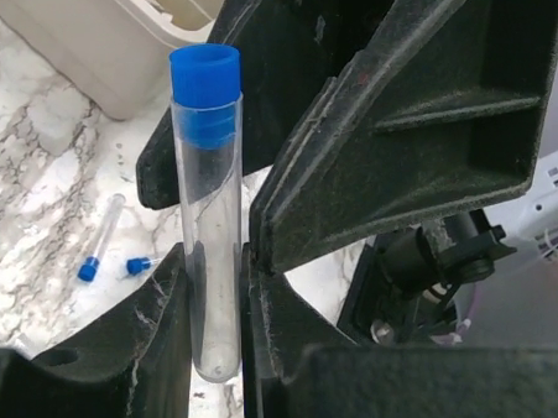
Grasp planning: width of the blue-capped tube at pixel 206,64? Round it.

0.01 meters.

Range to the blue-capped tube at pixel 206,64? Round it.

0.09 meters.

